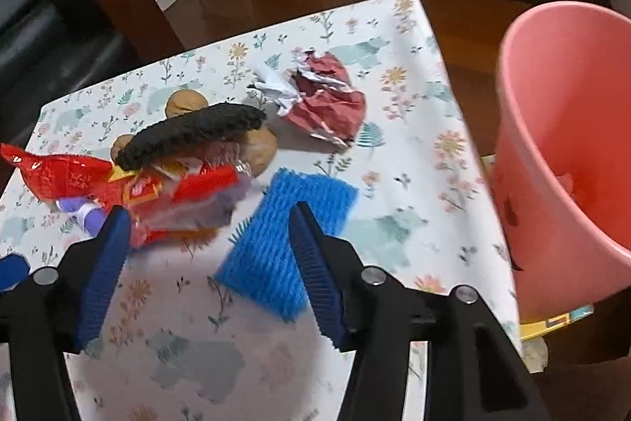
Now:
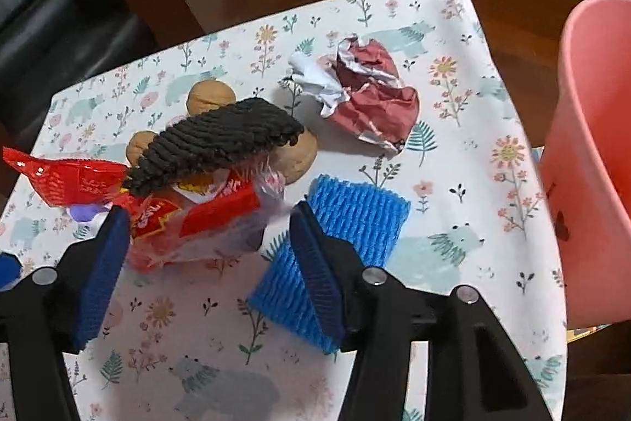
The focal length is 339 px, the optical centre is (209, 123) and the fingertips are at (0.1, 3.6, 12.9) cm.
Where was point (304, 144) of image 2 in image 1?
[265, 140]
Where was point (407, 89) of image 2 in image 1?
[355, 92]
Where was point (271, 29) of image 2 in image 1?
[243, 46]
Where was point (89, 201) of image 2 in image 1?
[77, 194]
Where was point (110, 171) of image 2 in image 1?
[96, 166]
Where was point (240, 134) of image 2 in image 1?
[211, 130]
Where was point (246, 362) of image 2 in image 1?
[214, 332]
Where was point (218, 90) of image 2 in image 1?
[192, 98]
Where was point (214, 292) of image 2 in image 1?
[186, 272]
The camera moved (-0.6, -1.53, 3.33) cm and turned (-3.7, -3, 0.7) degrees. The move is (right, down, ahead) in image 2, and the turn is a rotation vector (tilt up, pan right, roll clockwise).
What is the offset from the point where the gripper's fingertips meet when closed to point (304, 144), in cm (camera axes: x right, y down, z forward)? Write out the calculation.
Same point in image 1: (265, 140)
Lens distortion: small
Corrected for the turn = (265, 140) rotated by (3.7, 3, -0.7) degrees = (283, 117)
Parallax in y = 117 - 144 = -27 px
Pixels from centre = 117 - 123 = -6 px
Depth = (focal length · move down - pixels from centre · move ahead) / parallax = (339 · (-1.53) - (-6) · 3.33) / (-27) = (-518.67 - (-19.98)) / (-27) = -498.69 / (-27) = 18.5 cm
Right of the camera ≈ 5.4 cm
Down from the camera ≈ 1.1 cm
Offset = (right, down, depth) - fingertips = (5.4, 1.1, 18.5) - (0.1, 3.6, 12.9) = (5.3, -2.5, 5.6) cm
If I closed now, would that point be between the fingertips? no
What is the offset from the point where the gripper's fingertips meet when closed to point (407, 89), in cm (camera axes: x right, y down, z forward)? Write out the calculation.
Same point in image 1: (355, 92)
Lens distortion: too large to triangulate
Depth by eye ≈ 17.1 cm
Right of the camera ≈ 11.4 cm
Down from the camera ≈ -2.0 cm
Offset = (right, down, depth) - fingertips = (11.4, -2.0, 17.1) - (0.1, 3.6, 12.9) = (11.3, -5.6, 4.2) cm
If I closed now, would that point be between the fingertips? no
